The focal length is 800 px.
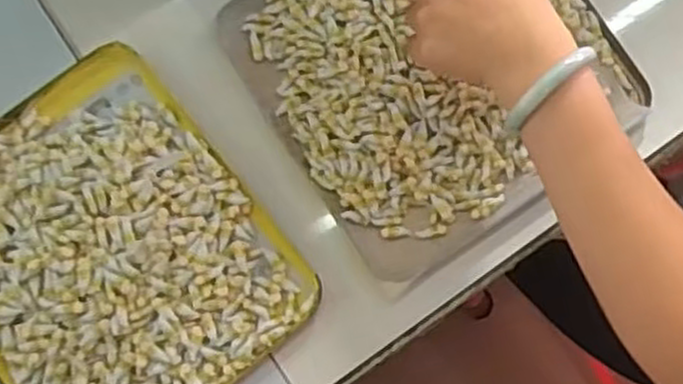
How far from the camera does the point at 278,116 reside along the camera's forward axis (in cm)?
58.0

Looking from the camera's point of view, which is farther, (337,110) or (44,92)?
(44,92)

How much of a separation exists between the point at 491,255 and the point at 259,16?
0.242 meters

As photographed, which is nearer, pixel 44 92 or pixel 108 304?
pixel 108 304

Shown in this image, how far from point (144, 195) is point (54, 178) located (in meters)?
0.062

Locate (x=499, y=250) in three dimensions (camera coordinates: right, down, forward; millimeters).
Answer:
(112, 42, 555)

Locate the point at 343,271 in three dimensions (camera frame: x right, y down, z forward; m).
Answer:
(0.003, 0.054, 0.555)

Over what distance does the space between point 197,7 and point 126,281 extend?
0.670 ft

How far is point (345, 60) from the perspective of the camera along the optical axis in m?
0.566

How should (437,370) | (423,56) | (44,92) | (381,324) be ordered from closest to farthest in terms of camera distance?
1. (423,56)
2. (381,324)
3. (44,92)
4. (437,370)

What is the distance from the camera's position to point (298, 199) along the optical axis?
0.567 m

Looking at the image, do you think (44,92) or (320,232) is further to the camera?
(44,92)

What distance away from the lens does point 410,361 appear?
1.261 meters

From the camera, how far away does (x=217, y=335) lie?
551mm

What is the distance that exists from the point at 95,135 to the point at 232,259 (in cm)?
13.2

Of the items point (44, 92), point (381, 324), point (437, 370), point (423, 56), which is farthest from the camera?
point (437, 370)

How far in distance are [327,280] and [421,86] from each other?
14.9 centimetres

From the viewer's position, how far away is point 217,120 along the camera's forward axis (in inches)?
23.04

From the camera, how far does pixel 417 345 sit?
49.85 inches

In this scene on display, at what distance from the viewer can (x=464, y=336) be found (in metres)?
1.262

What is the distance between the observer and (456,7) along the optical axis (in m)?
0.438

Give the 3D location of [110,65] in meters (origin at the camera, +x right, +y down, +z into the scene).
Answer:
(-0.164, -0.092, 0.609)

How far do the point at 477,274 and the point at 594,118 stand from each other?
17.2cm
